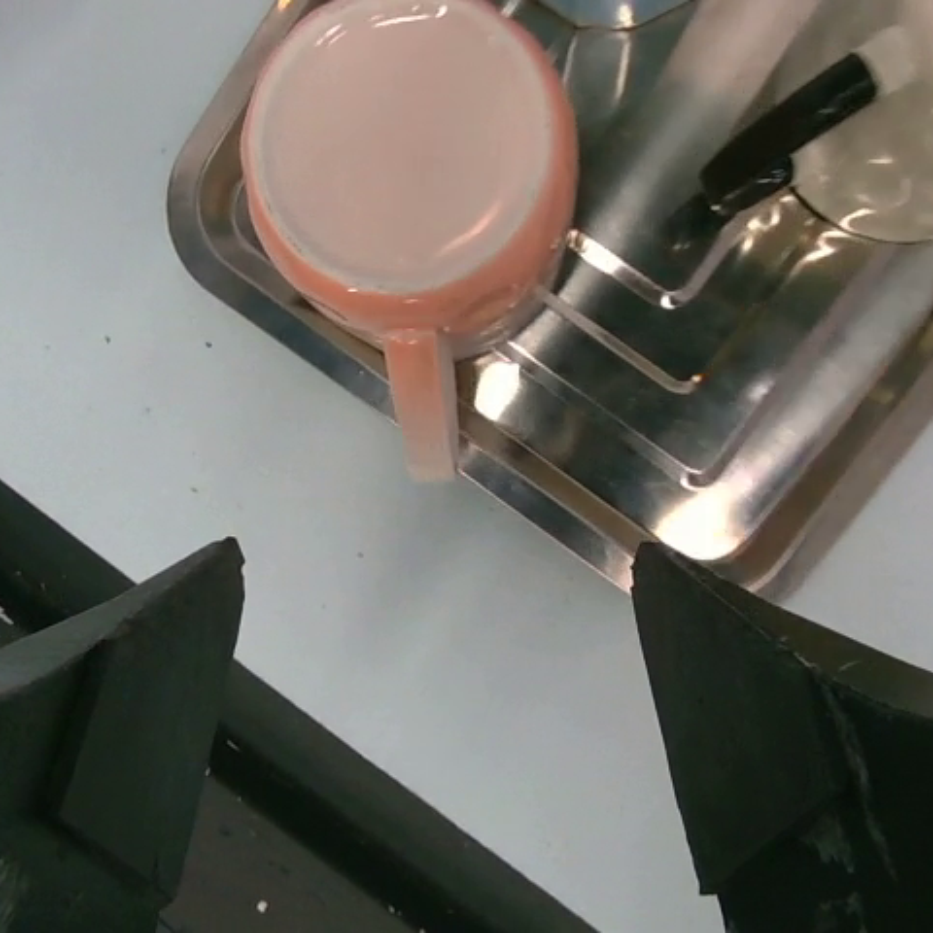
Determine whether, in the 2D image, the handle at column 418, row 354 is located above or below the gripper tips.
above
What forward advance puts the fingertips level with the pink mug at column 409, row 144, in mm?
90
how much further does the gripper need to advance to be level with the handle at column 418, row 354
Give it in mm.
64
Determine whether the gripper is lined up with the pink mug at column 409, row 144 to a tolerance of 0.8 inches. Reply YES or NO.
NO
